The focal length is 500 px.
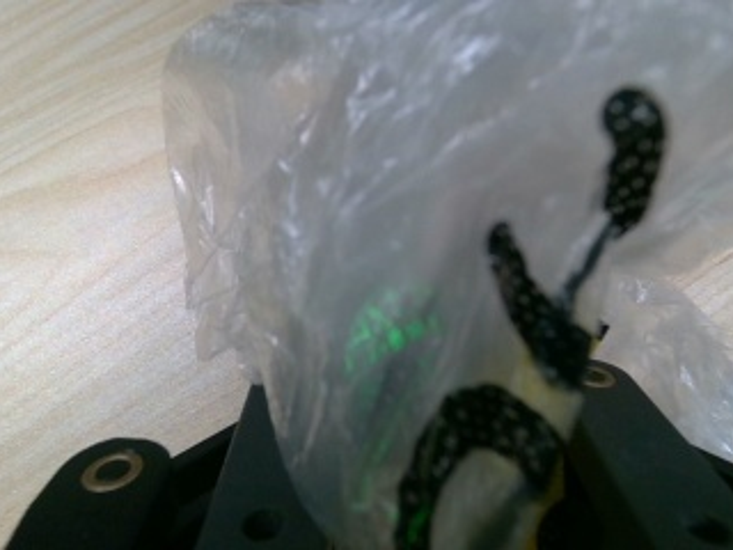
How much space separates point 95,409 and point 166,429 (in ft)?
0.057

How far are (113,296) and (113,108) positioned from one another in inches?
2.25

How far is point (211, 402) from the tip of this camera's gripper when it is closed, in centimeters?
5.2

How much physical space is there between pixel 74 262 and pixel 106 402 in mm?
37

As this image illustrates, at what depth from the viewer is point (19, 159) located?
0.451 feet

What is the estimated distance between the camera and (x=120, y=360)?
0.394 ft

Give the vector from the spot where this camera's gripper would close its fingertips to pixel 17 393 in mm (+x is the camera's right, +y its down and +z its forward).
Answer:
(-93, 20, 4)

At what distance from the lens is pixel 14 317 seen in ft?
0.403

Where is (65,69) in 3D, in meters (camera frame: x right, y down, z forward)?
(-0.090, -0.061, 0.148)

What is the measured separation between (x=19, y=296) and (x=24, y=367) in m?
0.018

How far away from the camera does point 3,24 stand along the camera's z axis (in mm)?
155

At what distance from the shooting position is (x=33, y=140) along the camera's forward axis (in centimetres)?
13.9

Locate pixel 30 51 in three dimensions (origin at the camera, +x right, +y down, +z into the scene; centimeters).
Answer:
(-10.2, -6.8, 15.0)

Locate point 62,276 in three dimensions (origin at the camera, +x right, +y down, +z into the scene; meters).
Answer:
(-0.077, 0.000, 0.126)

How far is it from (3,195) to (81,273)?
0.034 m

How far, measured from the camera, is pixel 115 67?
0.148m

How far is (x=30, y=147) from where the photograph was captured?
0.139 meters

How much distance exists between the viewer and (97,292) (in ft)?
0.410

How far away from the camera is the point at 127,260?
128 mm
